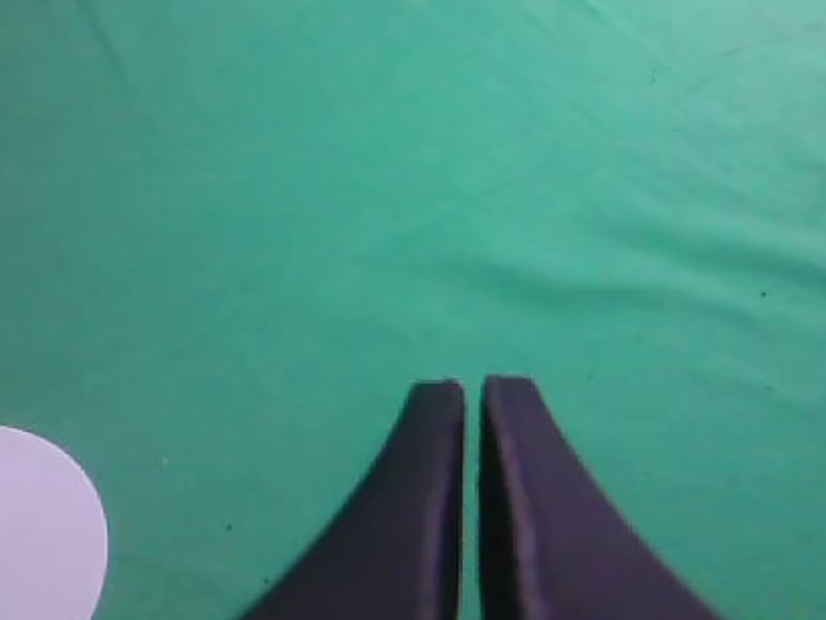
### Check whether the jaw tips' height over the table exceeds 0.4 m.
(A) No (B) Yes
(A) No

